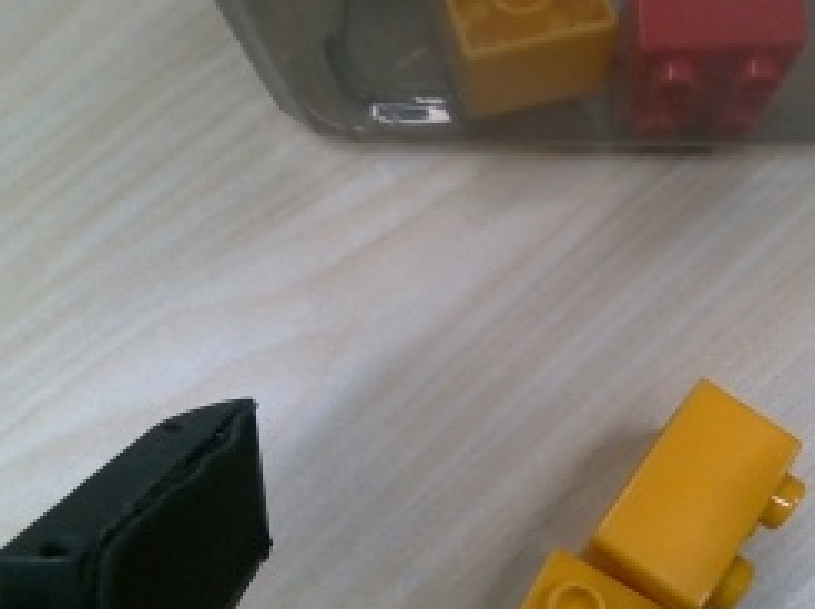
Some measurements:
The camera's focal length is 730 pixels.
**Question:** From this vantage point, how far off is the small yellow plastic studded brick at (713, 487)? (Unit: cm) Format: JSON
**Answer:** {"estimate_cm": 11.1}

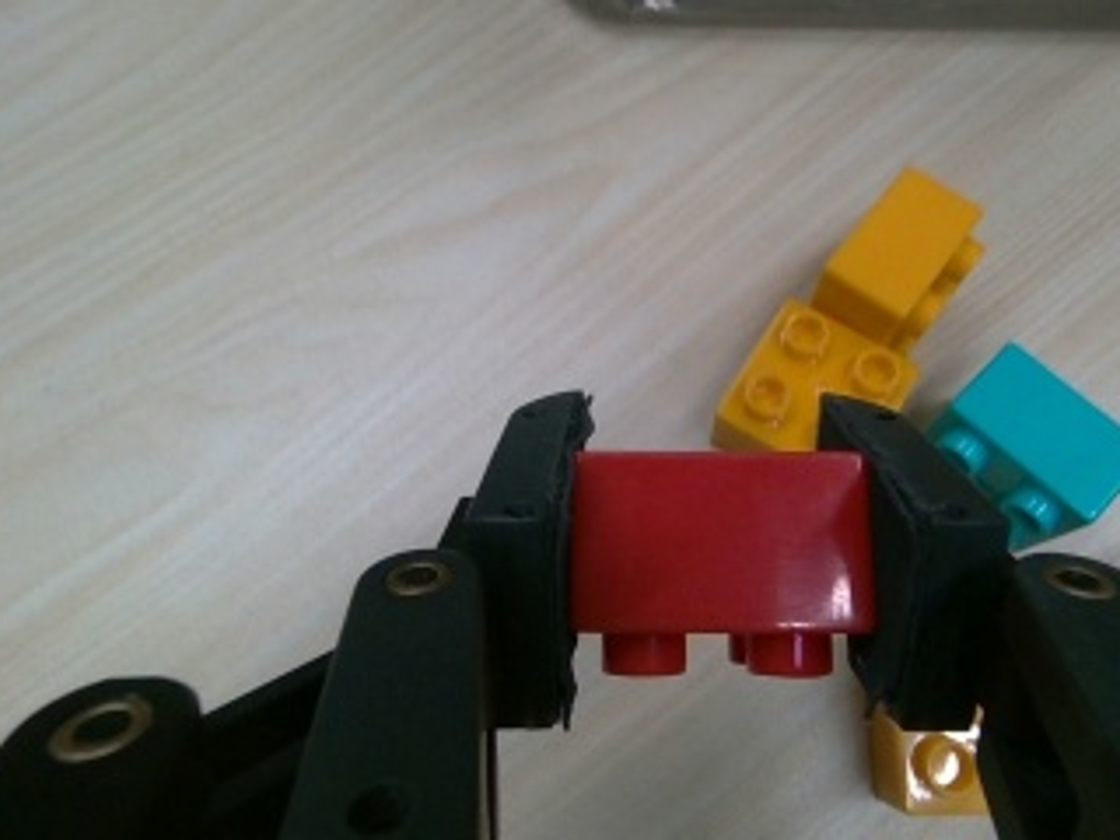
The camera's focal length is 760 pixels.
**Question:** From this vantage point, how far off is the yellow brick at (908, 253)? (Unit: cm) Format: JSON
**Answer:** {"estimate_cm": 15.2}

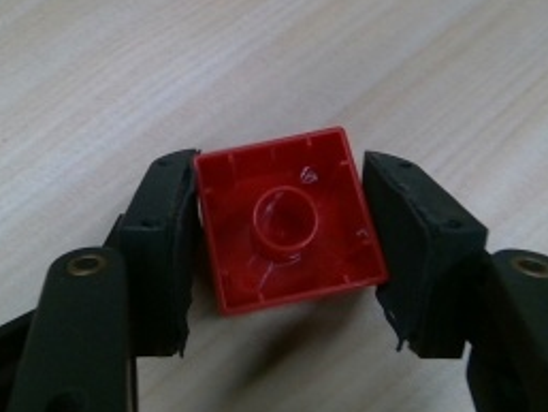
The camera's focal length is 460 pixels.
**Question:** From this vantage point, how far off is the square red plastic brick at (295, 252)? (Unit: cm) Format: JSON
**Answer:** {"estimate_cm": 8.4}

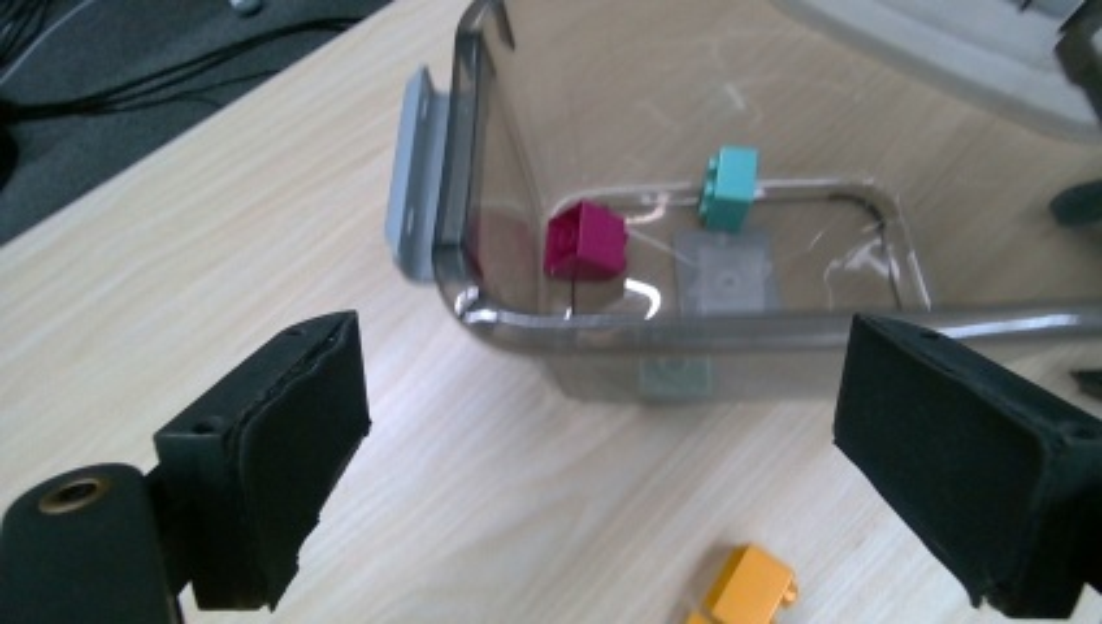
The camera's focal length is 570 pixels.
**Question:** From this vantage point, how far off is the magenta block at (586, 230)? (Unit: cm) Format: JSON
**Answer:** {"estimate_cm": 28.9}

